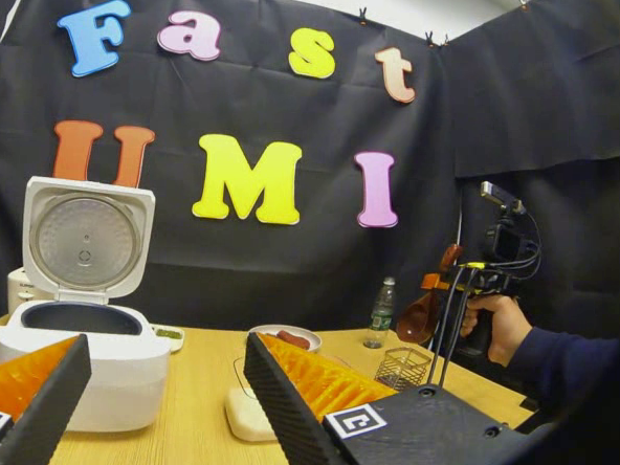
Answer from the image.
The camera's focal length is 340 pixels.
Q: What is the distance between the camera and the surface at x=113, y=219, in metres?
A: That's 0.487 metres.
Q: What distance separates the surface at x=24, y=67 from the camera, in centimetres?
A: 63.9 centimetres from the camera.
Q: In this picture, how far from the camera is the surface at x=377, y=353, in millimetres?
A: 859 millimetres from the camera.
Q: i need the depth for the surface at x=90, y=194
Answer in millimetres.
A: 453 millimetres or so.
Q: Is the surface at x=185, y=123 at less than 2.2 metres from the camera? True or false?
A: true
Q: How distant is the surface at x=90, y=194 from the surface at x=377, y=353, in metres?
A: 0.820 metres
